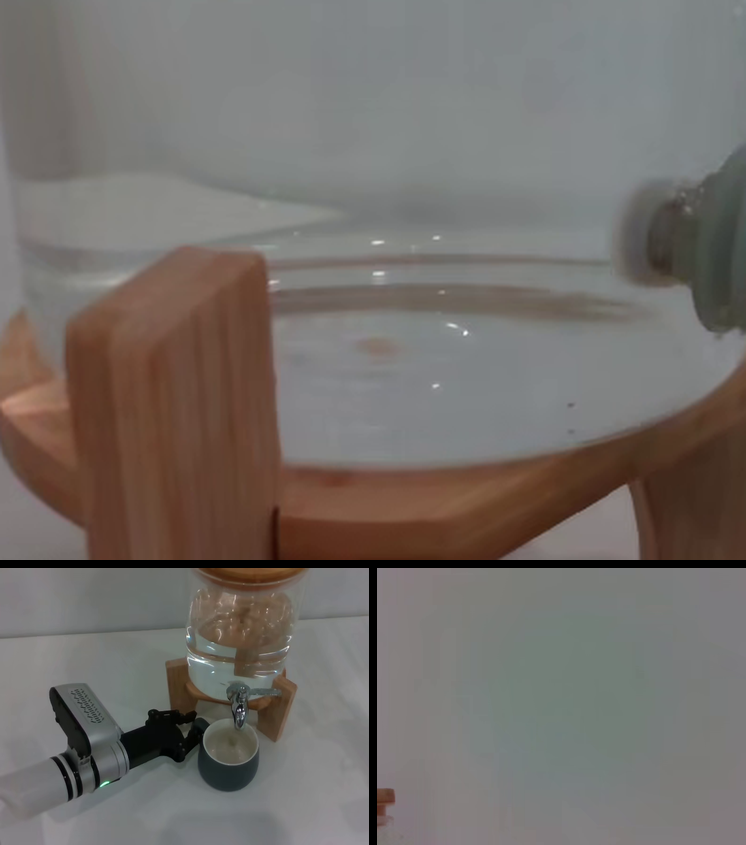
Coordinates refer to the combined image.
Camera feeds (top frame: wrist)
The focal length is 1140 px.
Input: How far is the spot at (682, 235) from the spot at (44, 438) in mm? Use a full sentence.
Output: The distance of the spot at (682, 235) from the spot at (44, 438) is about 115 millimeters.
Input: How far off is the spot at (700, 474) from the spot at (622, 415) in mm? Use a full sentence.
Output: The real-world distance between the spot at (622, 415) and the spot at (700, 474) is approximately 72 millimeters.
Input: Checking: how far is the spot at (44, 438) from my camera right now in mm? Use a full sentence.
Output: From the viewpoint of this photo, the spot at (44, 438) is 199 millimeters away.
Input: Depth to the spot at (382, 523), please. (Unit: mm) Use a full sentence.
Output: The camera is separated from the spot at (382, 523) by 172 millimeters.
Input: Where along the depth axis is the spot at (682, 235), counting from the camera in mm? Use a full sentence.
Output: The image puts the spot at (682, 235) at a depth of 198 millimeters.
